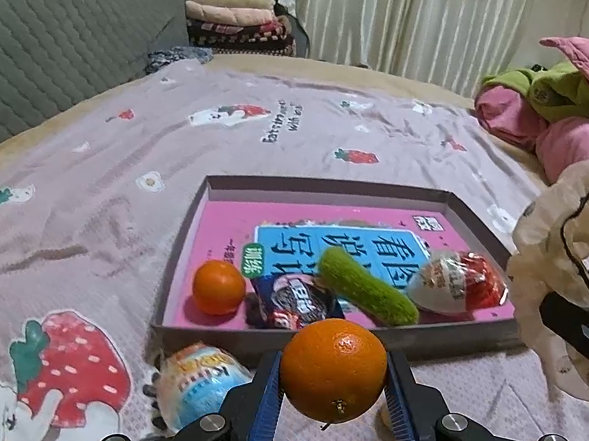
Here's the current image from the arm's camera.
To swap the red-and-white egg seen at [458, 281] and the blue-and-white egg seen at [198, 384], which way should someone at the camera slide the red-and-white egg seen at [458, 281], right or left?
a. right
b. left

b.

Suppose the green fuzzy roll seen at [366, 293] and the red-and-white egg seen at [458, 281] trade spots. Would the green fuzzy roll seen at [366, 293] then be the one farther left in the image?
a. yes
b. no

b.

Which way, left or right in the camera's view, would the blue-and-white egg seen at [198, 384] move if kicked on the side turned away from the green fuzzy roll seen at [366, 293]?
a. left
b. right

b.

